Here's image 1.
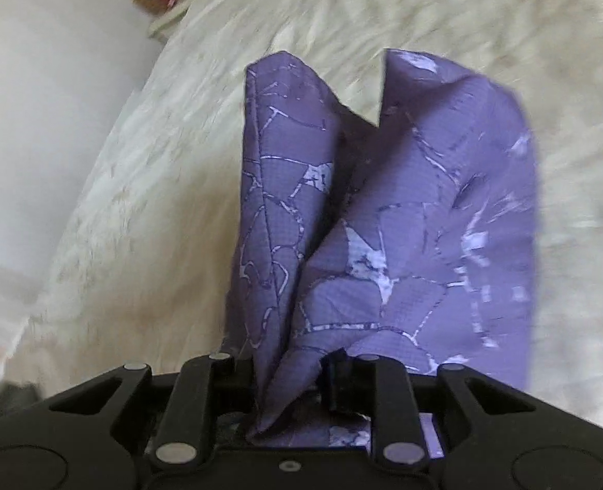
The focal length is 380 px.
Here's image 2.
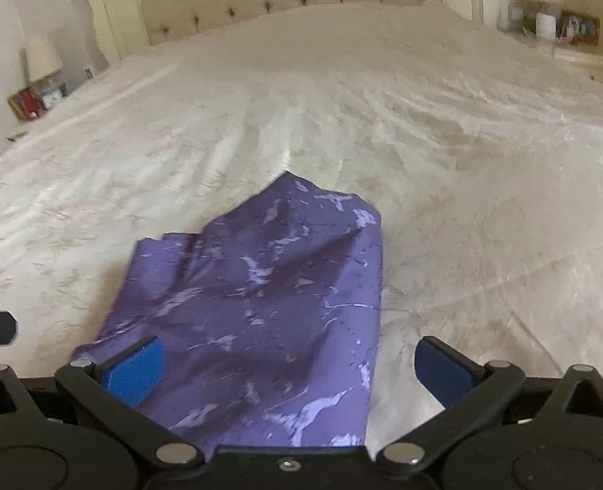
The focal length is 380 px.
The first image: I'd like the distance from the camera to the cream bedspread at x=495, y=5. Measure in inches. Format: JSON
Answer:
{"estimate_in": 13.3}
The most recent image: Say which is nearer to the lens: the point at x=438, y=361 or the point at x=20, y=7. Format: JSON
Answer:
{"estimate": "point at x=438, y=361"}
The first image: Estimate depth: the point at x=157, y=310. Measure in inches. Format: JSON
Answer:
{"estimate_in": 16.7}
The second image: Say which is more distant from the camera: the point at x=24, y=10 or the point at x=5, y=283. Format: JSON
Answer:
{"estimate": "point at x=24, y=10"}
